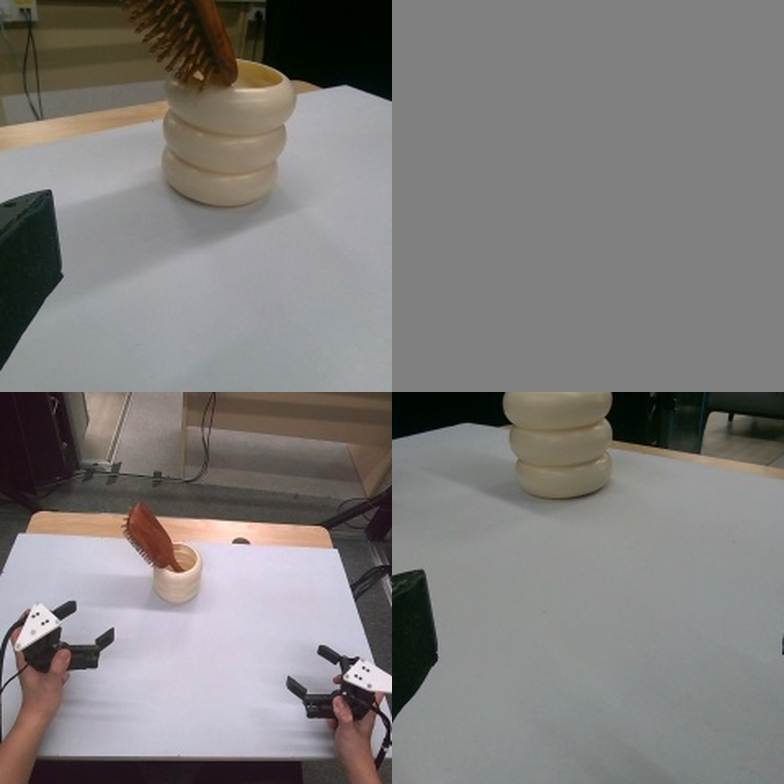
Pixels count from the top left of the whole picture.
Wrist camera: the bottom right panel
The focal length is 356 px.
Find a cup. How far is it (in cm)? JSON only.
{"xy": [560, 443], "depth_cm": 32.2}
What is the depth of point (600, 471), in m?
0.351
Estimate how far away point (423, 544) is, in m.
0.293
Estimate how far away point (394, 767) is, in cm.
14.2
